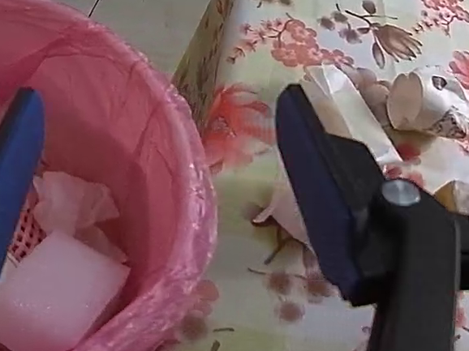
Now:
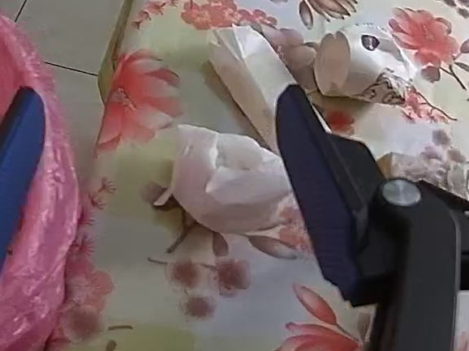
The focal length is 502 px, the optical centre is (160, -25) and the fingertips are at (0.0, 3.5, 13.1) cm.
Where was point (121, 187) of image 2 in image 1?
[224, 206]
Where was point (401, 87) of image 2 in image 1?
[463, 123]
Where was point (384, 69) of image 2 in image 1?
[450, 107]
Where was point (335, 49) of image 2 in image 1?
[407, 88]
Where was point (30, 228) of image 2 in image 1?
[180, 237]
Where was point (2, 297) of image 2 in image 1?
[162, 295]
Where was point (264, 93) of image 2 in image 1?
[348, 125]
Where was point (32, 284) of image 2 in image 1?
[191, 285]
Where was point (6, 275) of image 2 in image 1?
[167, 277]
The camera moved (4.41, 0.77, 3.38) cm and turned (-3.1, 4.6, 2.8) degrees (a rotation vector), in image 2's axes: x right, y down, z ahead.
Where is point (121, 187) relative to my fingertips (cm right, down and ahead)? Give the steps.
Match in image 1: (224, 206)
Lens distortion: too large to triangulate
Depth by eye ≈ 25.7 cm
Right of the camera ≈ -2.1 cm
Down from the camera ≈ 11.7 cm
From the fingertips = (right, down, depth) − fingertips = (-2.1, 11.7, 25.7) − (0.0, 3.5, 13.1) = (-2.1, 8.2, 12.6) cm
Would closing now pinch that exact spot? no
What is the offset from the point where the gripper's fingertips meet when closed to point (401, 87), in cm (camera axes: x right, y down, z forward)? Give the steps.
Match in image 1: (463, 123)
Lens distortion: too large to triangulate
Depth by eye ≈ 30.2 cm
Right of the camera ≈ 16.1 cm
Down from the camera ≈ 7.5 cm
From the fingertips = (right, down, depth) − fingertips = (16.1, 7.5, 30.2) − (0.0, 3.5, 13.1) = (16.1, 4.0, 17.1) cm
Would closing now pinch that exact spot? no
